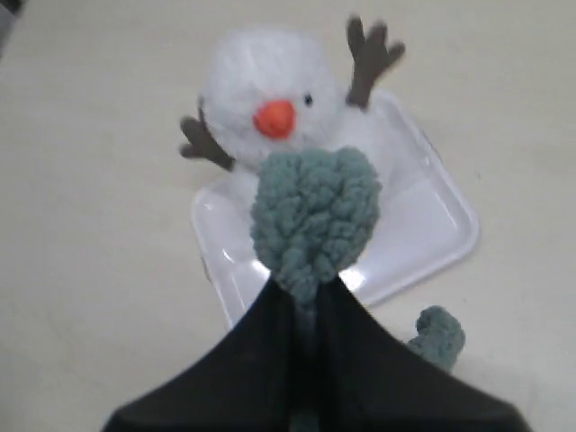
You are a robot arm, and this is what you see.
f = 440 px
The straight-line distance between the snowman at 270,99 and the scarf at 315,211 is 0.23 metres.
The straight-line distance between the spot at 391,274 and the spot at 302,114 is 0.19 metres.
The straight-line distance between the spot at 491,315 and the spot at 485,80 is 0.24 metres.
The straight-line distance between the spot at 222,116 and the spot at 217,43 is 0.31 metres.
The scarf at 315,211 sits 0.11 metres from the camera.
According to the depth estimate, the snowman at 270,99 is 0.33 metres from the camera.
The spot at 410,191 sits 0.45 metres from the camera.
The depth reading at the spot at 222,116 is 0.34 metres.
